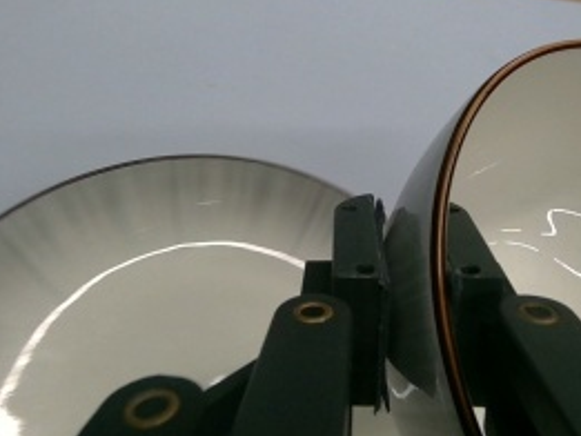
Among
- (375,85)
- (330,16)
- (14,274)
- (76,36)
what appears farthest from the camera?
(330,16)

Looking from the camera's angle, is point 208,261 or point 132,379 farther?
point 208,261

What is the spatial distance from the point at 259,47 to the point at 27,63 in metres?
0.116

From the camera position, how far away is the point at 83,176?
173 mm

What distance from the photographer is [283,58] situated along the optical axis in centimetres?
28.4

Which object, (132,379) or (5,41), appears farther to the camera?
(5,41)

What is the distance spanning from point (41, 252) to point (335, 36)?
0.721 ft

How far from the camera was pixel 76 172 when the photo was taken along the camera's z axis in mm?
211

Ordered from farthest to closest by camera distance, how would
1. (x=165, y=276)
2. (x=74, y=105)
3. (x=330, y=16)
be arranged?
(x=330, y=16), (x=74, y=105), (x=165, y=276)

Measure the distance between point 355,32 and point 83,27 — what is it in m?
0.161

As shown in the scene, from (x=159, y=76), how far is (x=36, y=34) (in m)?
0.061

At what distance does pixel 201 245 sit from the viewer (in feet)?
0.637

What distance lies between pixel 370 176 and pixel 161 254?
0.367 feet

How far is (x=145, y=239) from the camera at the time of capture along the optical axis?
187mm

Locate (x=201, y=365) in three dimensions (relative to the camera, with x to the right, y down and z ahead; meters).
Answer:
(-0.030, 0.051, 0.173)

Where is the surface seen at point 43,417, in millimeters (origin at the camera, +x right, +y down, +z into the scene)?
(-74, 60, 155)

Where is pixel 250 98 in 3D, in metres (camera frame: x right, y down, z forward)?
(-0.020, -0.063, 0.258)

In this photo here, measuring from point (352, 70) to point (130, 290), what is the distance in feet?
0.615

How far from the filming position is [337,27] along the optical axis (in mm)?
313

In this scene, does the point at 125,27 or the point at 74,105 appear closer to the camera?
the point at 74,105

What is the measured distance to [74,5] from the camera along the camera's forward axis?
0.268m

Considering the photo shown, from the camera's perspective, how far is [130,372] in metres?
0.169

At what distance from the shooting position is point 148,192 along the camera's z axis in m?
0.184
